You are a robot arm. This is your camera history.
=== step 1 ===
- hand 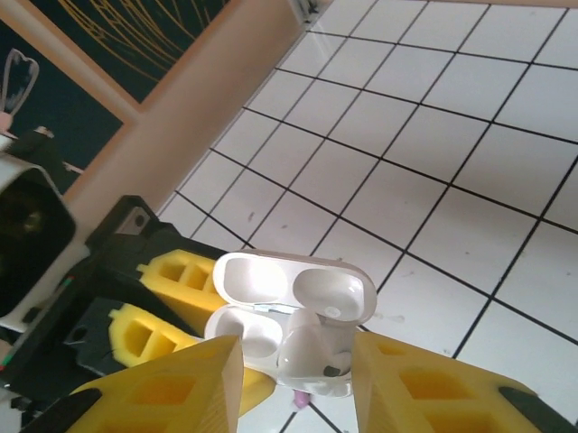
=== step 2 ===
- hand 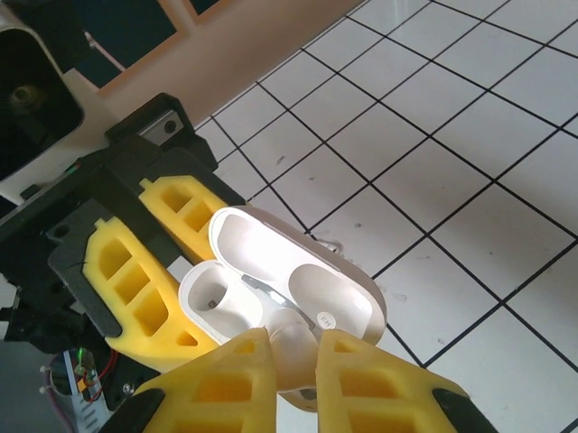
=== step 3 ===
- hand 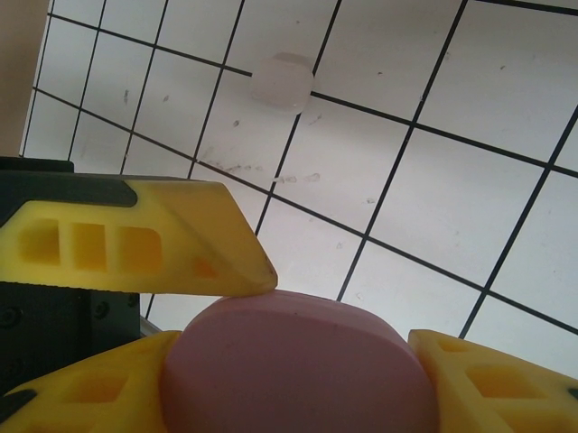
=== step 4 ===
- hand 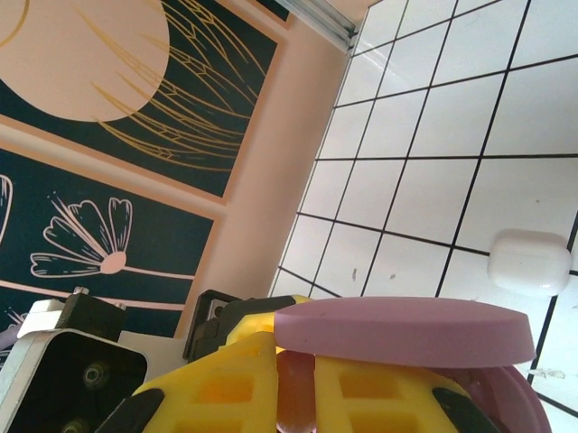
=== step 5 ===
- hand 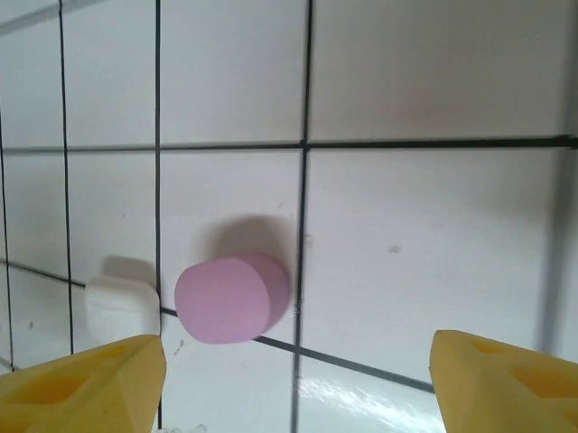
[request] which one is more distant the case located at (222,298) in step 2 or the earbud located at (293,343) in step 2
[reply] the case
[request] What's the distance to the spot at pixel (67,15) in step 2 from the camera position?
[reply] about 103 millimetres
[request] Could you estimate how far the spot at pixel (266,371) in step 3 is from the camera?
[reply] about 71 millimetres
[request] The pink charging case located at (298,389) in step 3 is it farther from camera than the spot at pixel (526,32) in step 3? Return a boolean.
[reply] false
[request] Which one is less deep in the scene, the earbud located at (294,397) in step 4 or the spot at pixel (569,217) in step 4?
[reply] the earbud located at (294,397) in step 4
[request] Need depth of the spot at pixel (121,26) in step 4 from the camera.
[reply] about 535 millimetres
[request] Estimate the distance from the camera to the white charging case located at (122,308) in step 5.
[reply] about 219 millimetres
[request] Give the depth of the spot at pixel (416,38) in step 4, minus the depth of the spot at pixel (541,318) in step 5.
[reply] 391 millimetres
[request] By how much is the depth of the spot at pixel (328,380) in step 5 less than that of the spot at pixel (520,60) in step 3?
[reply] 83 millimetres
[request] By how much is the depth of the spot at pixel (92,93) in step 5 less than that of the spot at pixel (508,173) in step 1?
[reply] 163 millimetres
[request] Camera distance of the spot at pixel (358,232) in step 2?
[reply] about 429 millimetres
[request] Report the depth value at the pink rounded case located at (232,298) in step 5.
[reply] about 164 millimetres
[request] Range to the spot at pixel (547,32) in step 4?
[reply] about 358 millimetres
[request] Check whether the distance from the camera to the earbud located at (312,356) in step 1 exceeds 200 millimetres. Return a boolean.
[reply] false
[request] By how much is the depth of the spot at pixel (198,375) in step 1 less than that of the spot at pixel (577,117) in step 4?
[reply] 244 millimetres
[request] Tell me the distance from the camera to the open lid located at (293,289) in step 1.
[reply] about 126 millimetres
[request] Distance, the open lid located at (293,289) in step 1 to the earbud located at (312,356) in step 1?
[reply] about 24 millimetres
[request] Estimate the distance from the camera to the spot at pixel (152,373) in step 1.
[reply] about 70 millimetres
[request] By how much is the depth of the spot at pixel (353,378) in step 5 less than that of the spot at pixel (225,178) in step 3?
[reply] 201 millimetres
